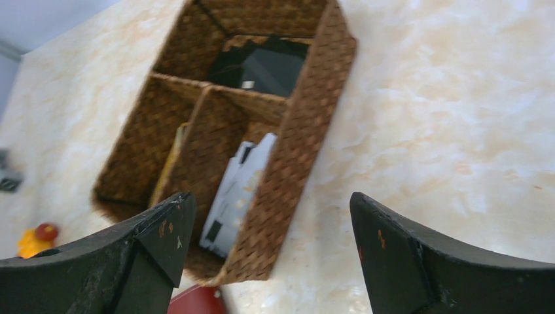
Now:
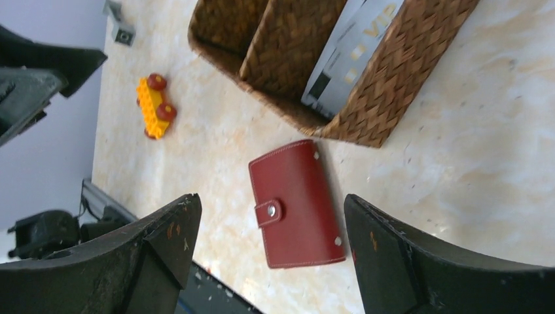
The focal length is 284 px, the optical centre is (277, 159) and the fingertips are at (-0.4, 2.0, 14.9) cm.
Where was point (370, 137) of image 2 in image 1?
[257, 274]
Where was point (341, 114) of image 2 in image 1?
[227, 265]
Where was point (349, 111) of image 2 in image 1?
[233, 261]
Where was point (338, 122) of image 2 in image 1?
[225, 272]
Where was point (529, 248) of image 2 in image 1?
out of view
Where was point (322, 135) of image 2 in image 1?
[214, 284]
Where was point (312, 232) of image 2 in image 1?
out of view
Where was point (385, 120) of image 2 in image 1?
[266, 258]
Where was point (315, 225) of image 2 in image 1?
out of view
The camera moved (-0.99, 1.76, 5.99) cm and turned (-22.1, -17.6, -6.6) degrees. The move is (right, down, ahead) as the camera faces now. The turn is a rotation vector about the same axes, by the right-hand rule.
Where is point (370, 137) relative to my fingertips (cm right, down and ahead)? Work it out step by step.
In image 1: (257, 274)
Lens distortion: small
Corrected for the turn = (257, 274) rotated by (22.1, 17.6, 6.6) degrees = (338, 161)
Shift in x = 338 − 370 = -32 px
Pixels from centre = 338 − 277 = 61 px
Depth = (focal length × move right − pixels from centre × move ahead) / shift = (284 × (-0.99) − 61 × 5.99) / (-32) = (-281.16 − 365.39) / (-32) = -646.55 / (-32) = 20.2 cm
Right of the camera = (x − centre x) × depth / focal length = (370 − 277) × 20.2 / 284 = 6.6 cm
Down from the camera = (y − centre y) × depth / focal length = (137 − 159) × 20.2 / 284 = -1.6 cm
Offset = (right, down, depth) − fingertips = (6.6, -1.6, 20.2) − (-0.4, 2.0, 14.9) = (7.0, -3.6, 5.3) cm
Between the fingers? no
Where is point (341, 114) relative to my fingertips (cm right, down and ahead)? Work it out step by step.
In image 1: (227, 265)
Lens distortion: small
Corrected for the turn = (227, 265) rotated by (22.1, 17.6, 6.6) degrees = (311, 149)
Shift in y = 149 − 114 = 35 px
Pixels from centre = 149 − 159 = -10 px
Depth = (focal length × move down − pixels from centre × move ahead) / shift = (284 × 1.76 − (-10) × 5.99) / 35 = (499.84 − (-59.9)) / 35 = 559.74 / 35 = 16.0 cm
Right of the camera = (x − centre x) × depth / focal length = (341 − 277) × 16.0 / 284 = 3.6 cm
Down from the camera = (y − centre y) × depth / focal length = (114 − 159) × 16.0 / 284 = -2.5 cm
Offset = (right, down, depth) − fingertips = (3.6, -2.5, 16.0) − (-0.4, 2.0, 14.9) = (4.0, -4.5, 1.1) cm
Between the fingers? no
